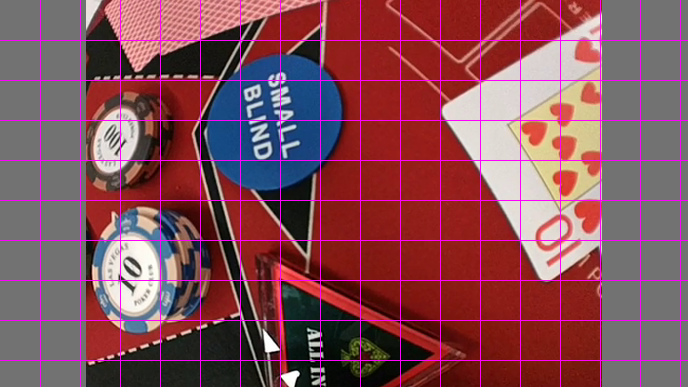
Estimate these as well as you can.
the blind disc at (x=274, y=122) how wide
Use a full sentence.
The width across the blind disc at (x=274, y=122) works out to 4.9 cm.

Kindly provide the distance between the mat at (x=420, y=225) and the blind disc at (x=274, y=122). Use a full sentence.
The direct distance between the mat at (x=420, y=225) and the blind disc at (x=274, y=122) works out to 5.7 cm.

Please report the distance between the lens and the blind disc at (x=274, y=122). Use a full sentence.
The camera depth at the blind disc at (x=274, y=122) is 11.7 cm.

